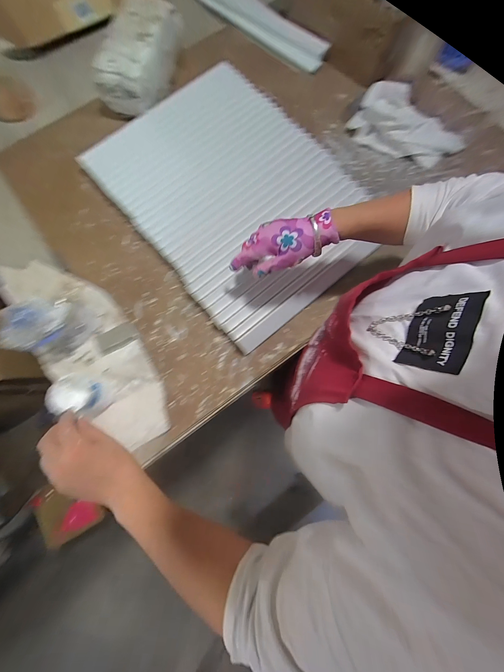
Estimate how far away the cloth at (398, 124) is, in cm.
53.3
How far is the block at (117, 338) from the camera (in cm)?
48.9
